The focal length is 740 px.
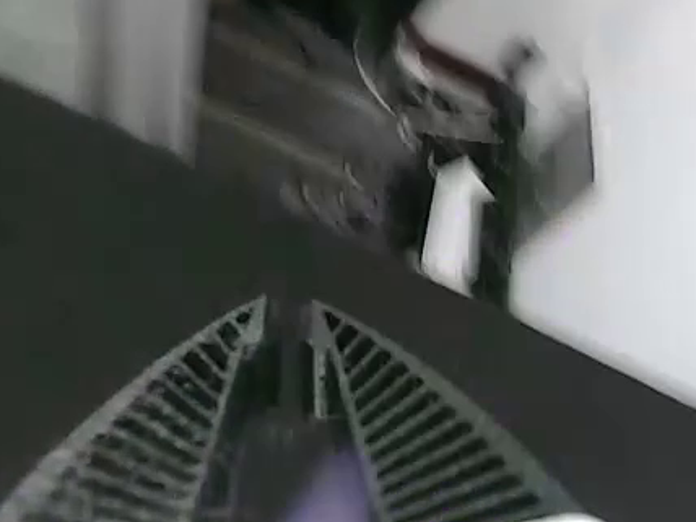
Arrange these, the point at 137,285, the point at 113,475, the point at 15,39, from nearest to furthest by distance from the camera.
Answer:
the point at 113,475 → the point at 137,285 → the point at 15,39

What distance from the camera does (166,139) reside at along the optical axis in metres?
0.563

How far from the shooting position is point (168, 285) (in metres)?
0.324

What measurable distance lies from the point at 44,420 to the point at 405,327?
15.9 centimetres

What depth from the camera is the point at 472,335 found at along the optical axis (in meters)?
0.362

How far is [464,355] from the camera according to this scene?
353mm

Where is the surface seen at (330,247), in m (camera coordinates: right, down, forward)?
(-0.008, -0.006, 0.364)

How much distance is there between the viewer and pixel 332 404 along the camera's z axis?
0.113 meters

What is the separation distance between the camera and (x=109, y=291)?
12.37 inches

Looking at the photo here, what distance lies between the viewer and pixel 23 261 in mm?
308

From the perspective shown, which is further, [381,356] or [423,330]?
[423,330]

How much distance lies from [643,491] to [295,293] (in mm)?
187

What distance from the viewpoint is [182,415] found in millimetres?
102

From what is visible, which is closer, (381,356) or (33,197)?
(381,356)

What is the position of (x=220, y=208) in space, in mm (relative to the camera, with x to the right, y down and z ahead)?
(-61, -25, 352)

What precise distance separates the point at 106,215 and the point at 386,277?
0.442 ft

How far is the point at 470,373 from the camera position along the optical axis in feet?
1.146

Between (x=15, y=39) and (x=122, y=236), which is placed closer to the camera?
(x=122, y=236)

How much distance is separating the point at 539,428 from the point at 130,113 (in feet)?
1.172

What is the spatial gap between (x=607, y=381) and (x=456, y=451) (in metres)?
0.307

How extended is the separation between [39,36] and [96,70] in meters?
0.041

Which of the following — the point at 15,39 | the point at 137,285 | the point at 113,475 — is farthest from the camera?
the point at 15,39

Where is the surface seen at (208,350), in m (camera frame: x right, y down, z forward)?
(-0.022, 0.014, 0.117)
